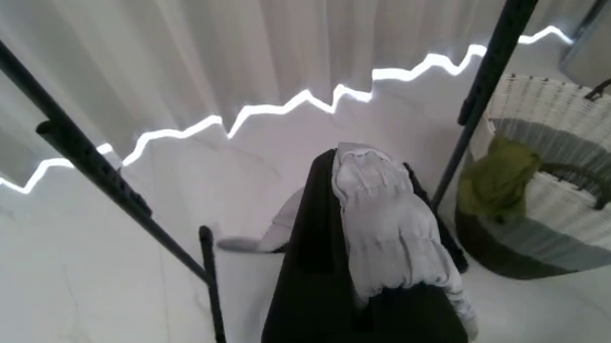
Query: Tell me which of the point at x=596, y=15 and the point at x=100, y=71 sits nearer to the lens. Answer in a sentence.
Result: From the camera's viewpoint, the closer of the point at x=596, y=15 and the point at x=100, y=71 is the point at x=100, y=71.
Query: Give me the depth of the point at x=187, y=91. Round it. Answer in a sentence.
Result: In this image, the depth of the point at x=187, y=91 is roughly 4 feet.
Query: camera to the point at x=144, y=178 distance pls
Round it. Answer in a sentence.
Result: Relative to the camera, the point at x=144, y=178 sits at a depth of 4 feet.
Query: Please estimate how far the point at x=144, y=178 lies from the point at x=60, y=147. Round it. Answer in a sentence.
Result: The point at x=144, y=178 and the point at x=60, y=147 are 3 feet apart.
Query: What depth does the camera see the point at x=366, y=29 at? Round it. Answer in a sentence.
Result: Along the camera's viewing axis, the point at x=366, y=29 is 4 feet out.
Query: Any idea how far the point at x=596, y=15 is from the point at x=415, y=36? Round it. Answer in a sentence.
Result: The vector from the point at x=596, y=15 to the point at x=415, y=36 has a length of 2 feet.
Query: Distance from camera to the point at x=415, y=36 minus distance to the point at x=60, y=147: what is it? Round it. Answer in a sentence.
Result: With the point at x=60, y=147 set to zero depth, the point at x=415, y=36 sits at 3 feet.
